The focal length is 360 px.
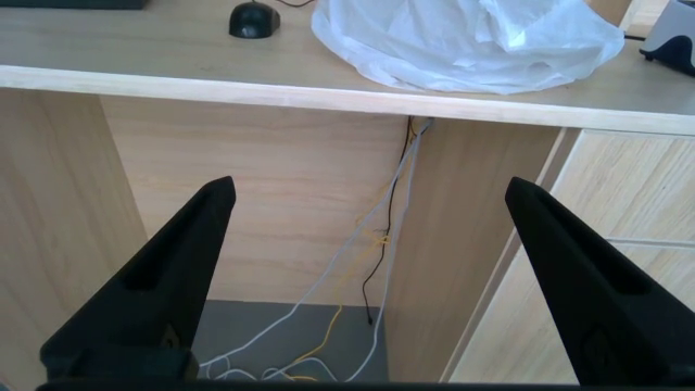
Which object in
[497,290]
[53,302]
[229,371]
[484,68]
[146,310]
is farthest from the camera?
[229,371]

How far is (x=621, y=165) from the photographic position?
1.039 ft

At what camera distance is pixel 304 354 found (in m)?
1.085

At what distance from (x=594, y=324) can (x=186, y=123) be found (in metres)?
0.872

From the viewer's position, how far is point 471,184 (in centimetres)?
52.1

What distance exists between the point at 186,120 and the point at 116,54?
1.703 ft

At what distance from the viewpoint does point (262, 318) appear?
115.2 centimetres

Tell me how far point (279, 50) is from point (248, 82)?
0.119 m

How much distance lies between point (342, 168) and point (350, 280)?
16.10 inches

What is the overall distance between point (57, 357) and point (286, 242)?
3.256 feet

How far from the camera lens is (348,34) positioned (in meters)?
0.329

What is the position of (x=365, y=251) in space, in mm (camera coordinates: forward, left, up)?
(1035, -70, -148)

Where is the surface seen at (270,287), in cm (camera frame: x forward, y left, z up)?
(116.6, 23.2, -28.6)

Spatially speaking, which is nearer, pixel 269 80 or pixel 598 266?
pixel 598 266

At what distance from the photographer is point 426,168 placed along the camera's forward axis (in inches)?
29.08

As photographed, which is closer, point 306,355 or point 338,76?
point 338,76

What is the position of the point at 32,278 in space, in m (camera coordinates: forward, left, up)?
(0.631, 0.554, -0.140)

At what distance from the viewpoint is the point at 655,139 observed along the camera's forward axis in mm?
300

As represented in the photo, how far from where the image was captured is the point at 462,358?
0.533m

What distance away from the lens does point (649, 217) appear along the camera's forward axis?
1.131 ft

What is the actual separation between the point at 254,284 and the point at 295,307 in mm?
158

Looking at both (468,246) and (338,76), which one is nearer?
(338,76)

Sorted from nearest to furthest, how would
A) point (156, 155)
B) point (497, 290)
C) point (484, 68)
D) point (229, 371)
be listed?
point (484, 68) < point (497, 290) < point (156, 155) < point (229, 371)
